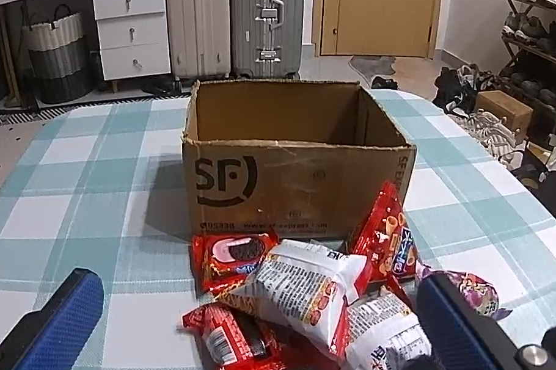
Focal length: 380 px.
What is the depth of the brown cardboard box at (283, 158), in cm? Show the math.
True size ≈ 23.2 cm
Endpoints: (183, 155), (413, 163)
Size in the image = √((413 - 183)² + (163 - 155)²) = 230 px
Distance = focal length · true size / size in the image = 380 · 23.2 / 230 = 38.3 cm
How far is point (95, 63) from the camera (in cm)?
215.9
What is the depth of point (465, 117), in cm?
171.1
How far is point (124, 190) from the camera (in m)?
0.497
